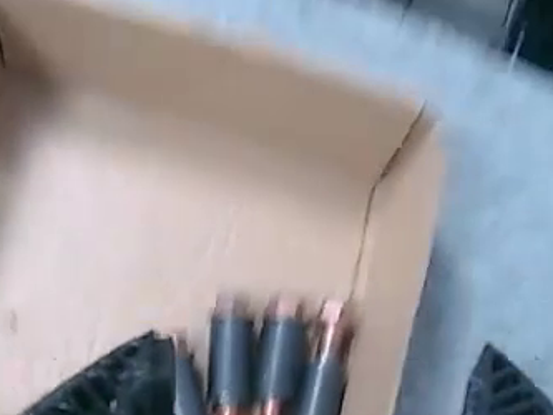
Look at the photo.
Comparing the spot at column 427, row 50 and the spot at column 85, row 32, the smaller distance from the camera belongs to the spot at column 85, row 32.
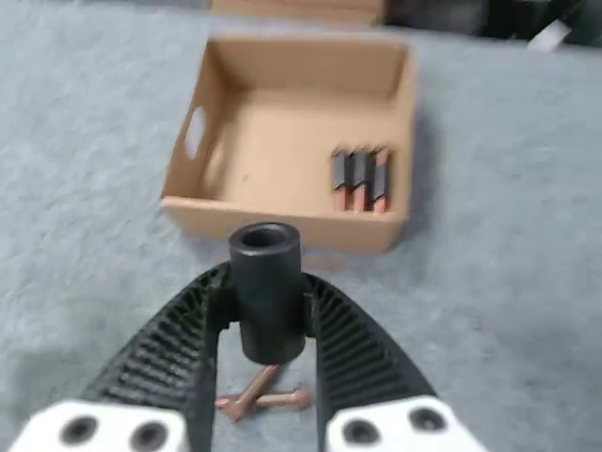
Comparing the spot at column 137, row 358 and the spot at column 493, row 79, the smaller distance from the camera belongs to the spot at column 137, row 358.
